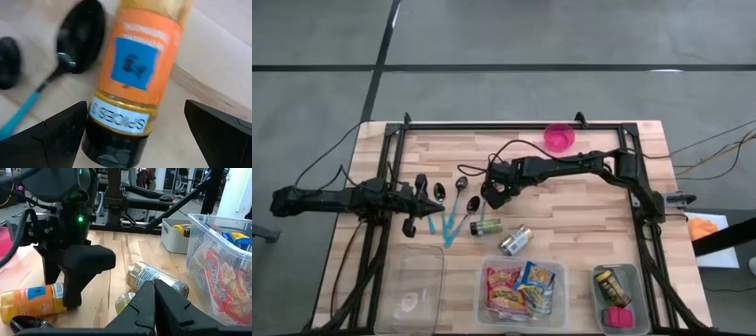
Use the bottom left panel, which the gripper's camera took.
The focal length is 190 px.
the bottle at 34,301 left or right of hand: Left.
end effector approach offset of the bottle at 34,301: 13.9 centimetres.
